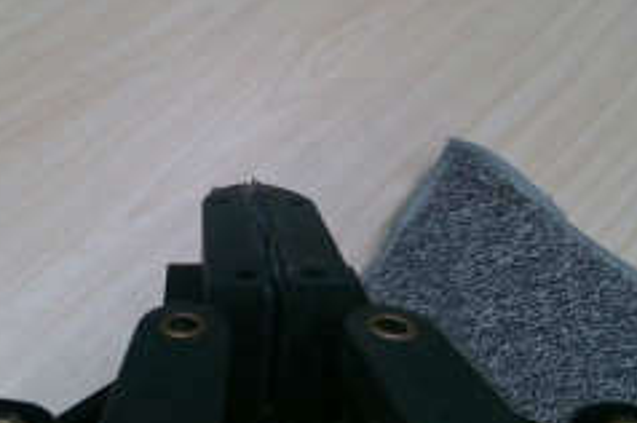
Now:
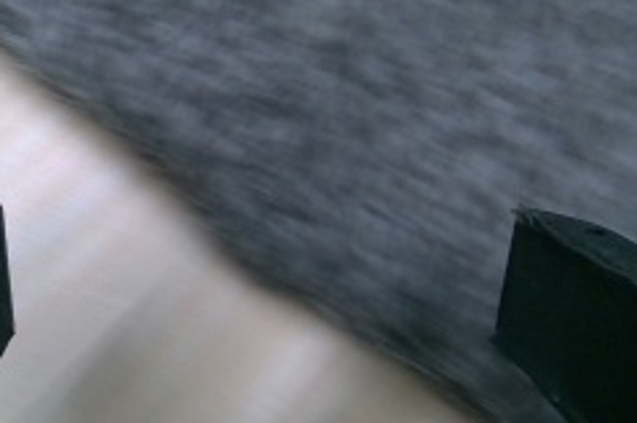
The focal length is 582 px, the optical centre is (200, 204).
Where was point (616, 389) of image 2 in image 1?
on the gripper
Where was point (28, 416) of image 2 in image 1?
out of view
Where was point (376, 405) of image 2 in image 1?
out of view
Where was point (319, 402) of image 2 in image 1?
out of view
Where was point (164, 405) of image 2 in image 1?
out of view
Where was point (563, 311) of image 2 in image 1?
on the gripper
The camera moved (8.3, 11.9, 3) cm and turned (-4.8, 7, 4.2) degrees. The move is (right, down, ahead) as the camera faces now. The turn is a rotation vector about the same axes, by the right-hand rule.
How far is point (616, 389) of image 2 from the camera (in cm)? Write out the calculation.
Same point in image 1: it moves with the camera, so can't triangulate
Estimated depth ≈ 7.0 cm
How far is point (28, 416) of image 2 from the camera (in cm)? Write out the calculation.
Same point in image 1: out of view, so can't triangulate
Estimated depth ≈ 11.8 cm
